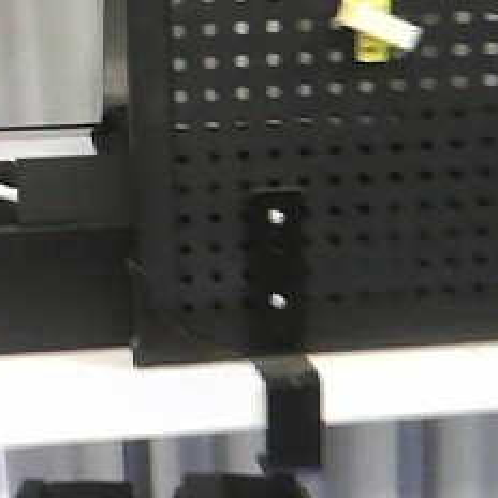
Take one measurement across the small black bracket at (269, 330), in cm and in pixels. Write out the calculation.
Actual size ≈ 3.0 cm
Opposite edges: (248, 332), (304, 327)
Apparent size = √((304 - 248)² + (332 - 327)²) = 56 px
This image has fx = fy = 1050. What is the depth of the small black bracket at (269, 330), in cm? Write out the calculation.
Depth = focal length × actual size / apparent size = 1050 × 3.0 / 56 = 56.2 cm
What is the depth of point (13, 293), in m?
0.583
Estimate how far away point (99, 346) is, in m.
0.596
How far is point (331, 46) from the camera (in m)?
0.528
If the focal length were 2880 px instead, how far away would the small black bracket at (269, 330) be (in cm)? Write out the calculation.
Depth = focal length × actual size / apparent size = 2880 × 3.0 / 56 = 154.3 cm
